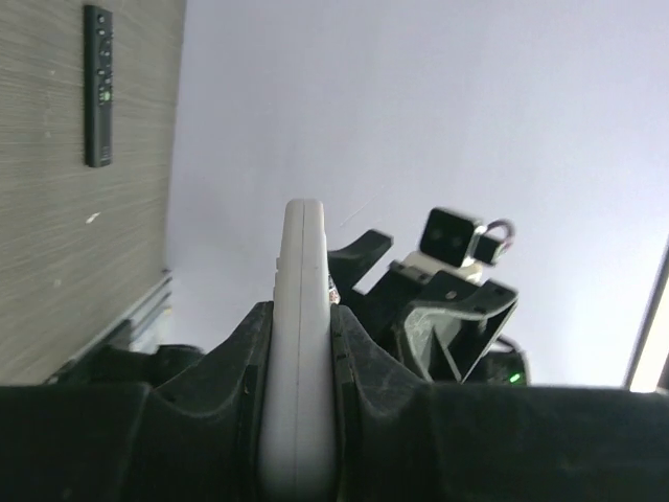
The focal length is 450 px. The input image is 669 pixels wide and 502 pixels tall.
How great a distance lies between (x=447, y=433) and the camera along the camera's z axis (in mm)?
32

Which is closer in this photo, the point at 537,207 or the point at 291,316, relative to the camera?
the point at 291,316

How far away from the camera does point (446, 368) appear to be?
27.3cm

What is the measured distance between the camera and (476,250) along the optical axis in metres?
0.367

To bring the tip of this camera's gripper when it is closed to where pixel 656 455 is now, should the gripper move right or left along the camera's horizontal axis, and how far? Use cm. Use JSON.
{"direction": "right", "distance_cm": 3.5}

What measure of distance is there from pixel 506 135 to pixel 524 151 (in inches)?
1.72

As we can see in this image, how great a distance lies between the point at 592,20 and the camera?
2.547 feet

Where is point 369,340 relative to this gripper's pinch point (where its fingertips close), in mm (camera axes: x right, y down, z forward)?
(21, 2, -45)

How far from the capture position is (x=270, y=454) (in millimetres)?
85

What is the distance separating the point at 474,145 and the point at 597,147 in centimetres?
22.2

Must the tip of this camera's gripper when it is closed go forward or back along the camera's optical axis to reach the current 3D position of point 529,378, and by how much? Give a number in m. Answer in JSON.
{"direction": "forward", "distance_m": 0.218}

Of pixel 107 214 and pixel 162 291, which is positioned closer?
pixel 107 214

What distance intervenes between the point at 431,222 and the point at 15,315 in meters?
0.357

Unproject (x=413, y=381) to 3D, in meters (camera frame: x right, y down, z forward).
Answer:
(0.014, 0.023, 0.082)

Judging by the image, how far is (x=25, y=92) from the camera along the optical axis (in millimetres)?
335

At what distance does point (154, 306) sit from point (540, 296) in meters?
0.715

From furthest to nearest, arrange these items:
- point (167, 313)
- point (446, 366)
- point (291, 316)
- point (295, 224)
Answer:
1. point (167, 313)
2. point (446, 366)
3. point (295, 224)
4. point (291, 316)

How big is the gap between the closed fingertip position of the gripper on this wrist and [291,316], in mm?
29

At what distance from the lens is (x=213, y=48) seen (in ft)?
2.430

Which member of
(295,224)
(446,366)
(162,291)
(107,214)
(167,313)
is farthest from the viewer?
(167,313)

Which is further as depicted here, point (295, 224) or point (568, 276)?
point (568, 276)

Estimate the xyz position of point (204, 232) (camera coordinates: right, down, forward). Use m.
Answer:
(-0.239, -0.033, 0.812)

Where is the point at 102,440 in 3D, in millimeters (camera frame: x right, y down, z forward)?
(-16, 13, 30)

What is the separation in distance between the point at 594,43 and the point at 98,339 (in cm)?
89.9

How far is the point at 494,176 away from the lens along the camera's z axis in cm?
82.7

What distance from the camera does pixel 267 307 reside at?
129 millimetres

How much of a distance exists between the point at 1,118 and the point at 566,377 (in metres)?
1.004
